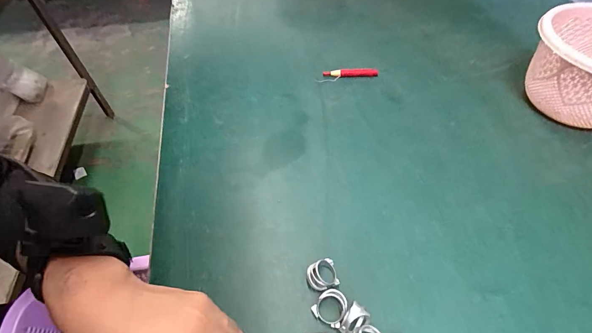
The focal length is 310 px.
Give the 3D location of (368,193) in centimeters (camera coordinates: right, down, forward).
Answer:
(7.2, 2.7, 31.1)

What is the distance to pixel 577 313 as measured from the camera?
239mm

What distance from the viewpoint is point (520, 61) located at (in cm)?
45.0

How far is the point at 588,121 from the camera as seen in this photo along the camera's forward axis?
34.7cm

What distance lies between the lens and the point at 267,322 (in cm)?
23.6

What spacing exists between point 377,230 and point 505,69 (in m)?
0.334

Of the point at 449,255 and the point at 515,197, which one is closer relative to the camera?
the point at 449,255

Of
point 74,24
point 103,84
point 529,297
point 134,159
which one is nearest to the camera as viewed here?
point 529,297

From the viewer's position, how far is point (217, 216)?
29.1 centimetres

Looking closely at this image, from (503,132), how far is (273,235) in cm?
29.2

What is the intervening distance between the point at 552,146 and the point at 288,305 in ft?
1.096

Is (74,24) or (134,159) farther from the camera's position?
(74,24)

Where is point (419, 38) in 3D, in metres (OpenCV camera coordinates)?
(0.193, -0.200, 0.487)

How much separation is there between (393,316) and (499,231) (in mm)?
129

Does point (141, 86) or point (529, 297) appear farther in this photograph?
point (141, 86)

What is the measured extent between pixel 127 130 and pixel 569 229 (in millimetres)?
1404

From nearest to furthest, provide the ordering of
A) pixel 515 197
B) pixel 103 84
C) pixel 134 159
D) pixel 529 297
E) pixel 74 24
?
pixel 529 297 < pixel 515 197 < pixel 134 159 < pixel 103 84 < pixel 74 24

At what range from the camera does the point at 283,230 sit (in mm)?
280

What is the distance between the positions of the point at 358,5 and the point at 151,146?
1.041 m

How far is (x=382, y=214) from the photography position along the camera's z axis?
295 millimetres

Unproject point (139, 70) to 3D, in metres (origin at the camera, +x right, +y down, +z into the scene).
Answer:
(-0.824, -0.502, 1.633)

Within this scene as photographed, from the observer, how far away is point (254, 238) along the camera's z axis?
277mm

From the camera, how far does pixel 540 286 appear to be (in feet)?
0.824
